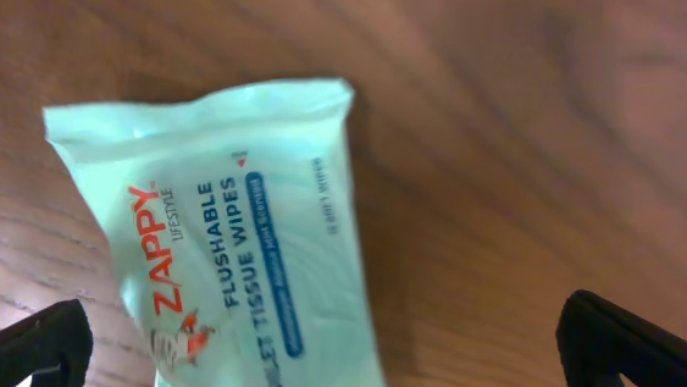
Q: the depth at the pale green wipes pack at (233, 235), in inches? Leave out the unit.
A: 4.8
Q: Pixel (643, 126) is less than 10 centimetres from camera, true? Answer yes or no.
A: no
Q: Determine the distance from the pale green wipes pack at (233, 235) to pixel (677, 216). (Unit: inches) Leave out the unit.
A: 7.7
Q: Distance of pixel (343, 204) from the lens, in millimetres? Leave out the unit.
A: 140
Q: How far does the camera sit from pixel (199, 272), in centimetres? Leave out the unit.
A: 12.0
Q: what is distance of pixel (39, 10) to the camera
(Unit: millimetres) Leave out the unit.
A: 120
